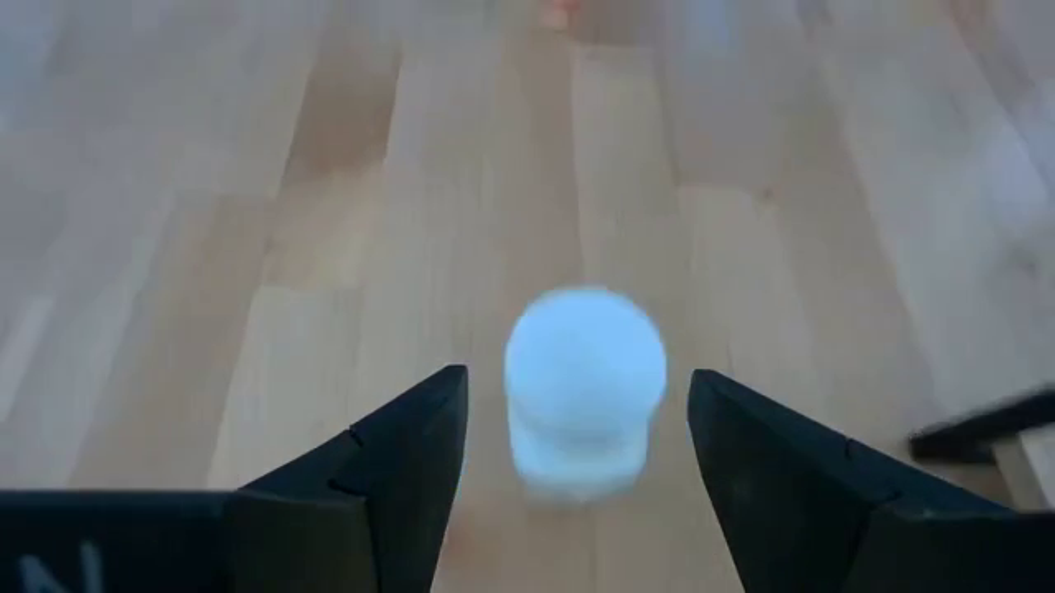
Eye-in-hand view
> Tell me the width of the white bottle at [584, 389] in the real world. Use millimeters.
37 mm
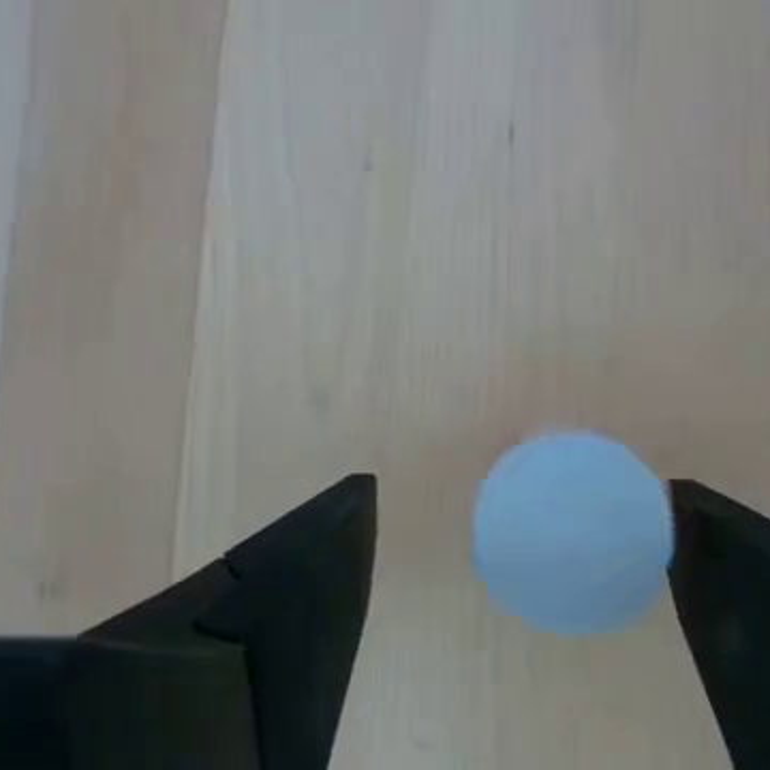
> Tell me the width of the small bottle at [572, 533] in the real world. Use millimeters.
26 mm
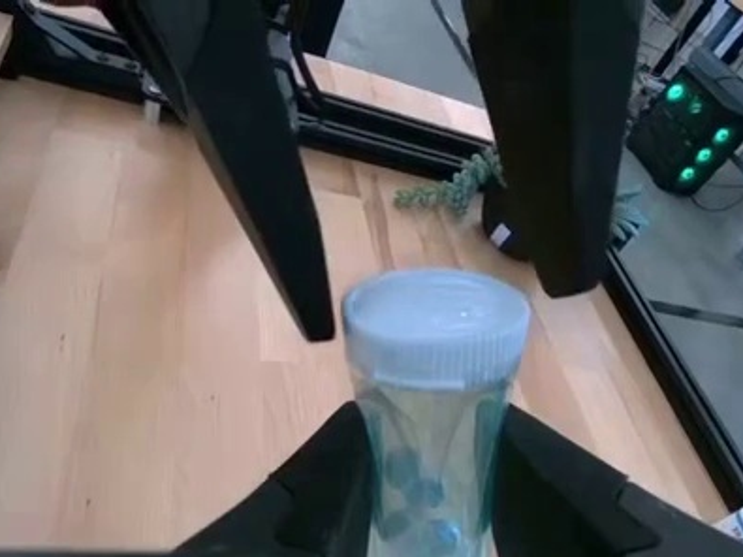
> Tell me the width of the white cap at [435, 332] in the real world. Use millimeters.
25 mm
